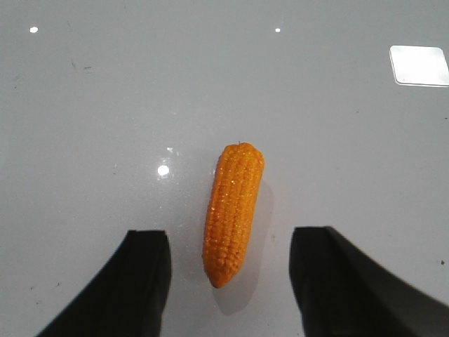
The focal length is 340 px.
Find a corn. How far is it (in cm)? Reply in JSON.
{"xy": [240, 164], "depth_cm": 32.3}
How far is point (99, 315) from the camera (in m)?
0.073
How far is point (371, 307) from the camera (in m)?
0.073
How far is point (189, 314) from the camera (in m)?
0.295
